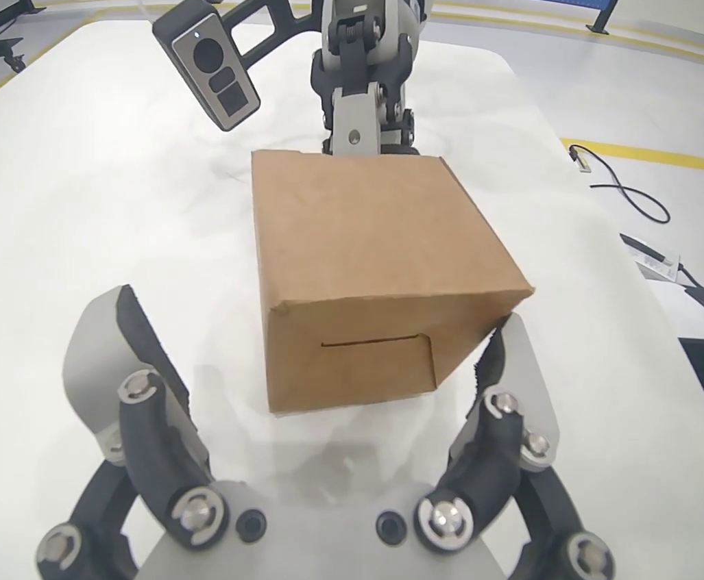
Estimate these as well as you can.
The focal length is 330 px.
Q: Say the depth of pixel (x=270, y=179). (in cm)
A: 12.6 cm.
Q: Find the distance between pixel (x=76, y=56) and pixel (x=607, y=92). (in cm)
A: 240.5 cm.
Q: i need the depth for pixel (x=607, y=92)
(in cm)
A: 181.9 cm.
